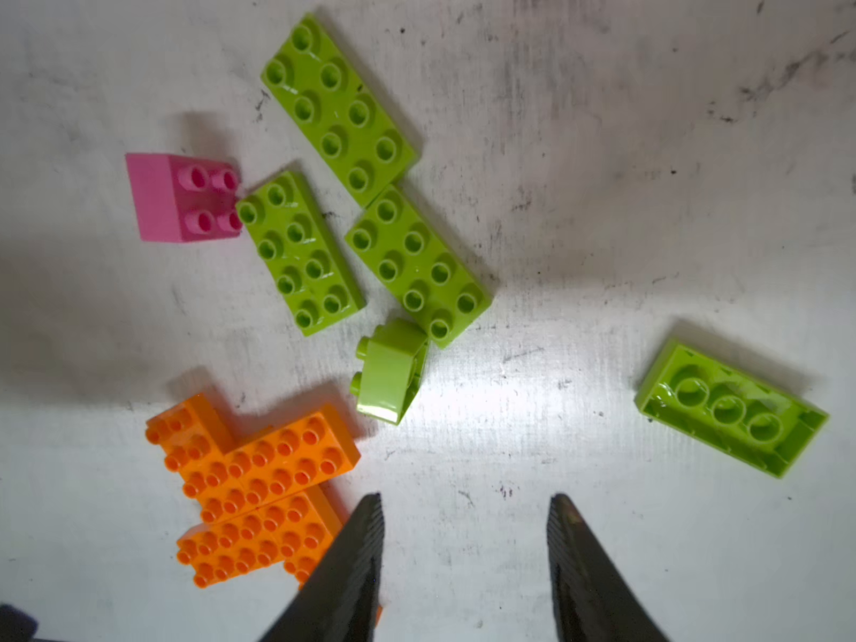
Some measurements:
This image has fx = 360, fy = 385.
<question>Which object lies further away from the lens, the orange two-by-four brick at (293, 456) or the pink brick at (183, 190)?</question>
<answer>orange two-by-four brick</answer>
